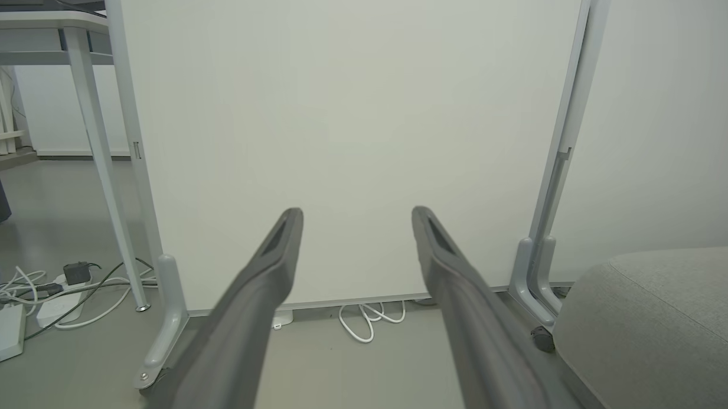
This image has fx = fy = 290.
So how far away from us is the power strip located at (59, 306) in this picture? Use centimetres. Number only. 81.6
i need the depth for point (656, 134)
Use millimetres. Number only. 756
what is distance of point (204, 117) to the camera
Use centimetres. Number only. 59.2
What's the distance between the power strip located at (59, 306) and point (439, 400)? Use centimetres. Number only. 108.4
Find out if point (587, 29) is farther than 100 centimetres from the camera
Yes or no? no
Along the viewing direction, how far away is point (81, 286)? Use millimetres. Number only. 898
